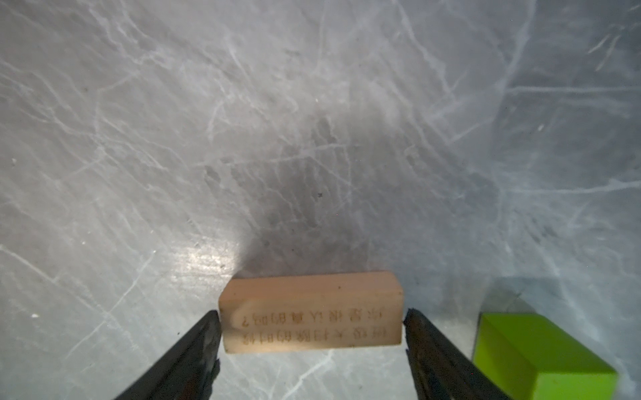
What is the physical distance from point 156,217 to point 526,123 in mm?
161

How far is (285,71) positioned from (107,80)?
70mm

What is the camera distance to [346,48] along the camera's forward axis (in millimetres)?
87

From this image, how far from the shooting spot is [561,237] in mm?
101

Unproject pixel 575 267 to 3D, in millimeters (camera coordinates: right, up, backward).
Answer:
(121, -32, -104)

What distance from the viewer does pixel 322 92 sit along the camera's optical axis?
90 mm

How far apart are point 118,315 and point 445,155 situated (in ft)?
0.54

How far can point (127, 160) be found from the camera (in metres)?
0.09

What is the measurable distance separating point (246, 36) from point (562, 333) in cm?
17.4

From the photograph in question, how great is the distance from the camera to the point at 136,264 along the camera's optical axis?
0.10m

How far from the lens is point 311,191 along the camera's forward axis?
97 mm

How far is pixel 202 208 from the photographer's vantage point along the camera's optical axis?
0.10m

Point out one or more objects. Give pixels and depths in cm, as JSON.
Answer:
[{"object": "tan plank", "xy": [312, 304], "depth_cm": 9.1}, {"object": "green bar", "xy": [541, 357], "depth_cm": 8.7}]

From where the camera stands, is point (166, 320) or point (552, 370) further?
point (166, 320)

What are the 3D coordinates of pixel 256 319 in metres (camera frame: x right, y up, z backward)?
(-0.023, -0.048, -0.092)

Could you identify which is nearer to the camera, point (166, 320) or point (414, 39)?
point (414, 39)

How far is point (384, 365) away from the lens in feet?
0.37
